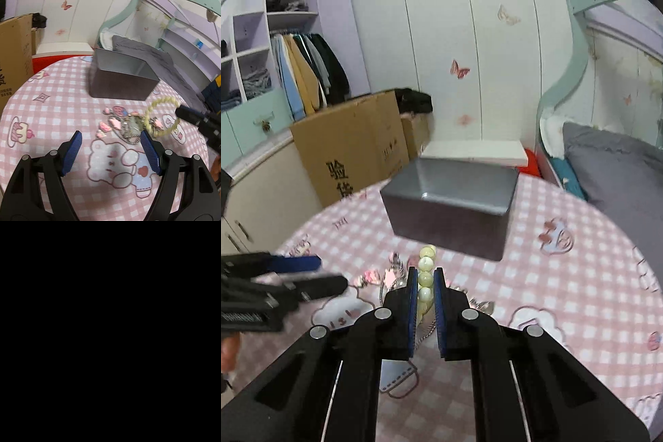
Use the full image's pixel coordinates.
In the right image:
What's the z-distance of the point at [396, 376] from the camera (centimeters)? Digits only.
13.7
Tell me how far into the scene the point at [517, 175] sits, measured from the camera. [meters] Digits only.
0.228
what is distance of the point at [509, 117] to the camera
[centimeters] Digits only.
120.2
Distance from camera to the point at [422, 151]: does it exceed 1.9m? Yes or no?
No.
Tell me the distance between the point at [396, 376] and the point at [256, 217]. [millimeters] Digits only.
905
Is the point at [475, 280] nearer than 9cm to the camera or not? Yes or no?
No.
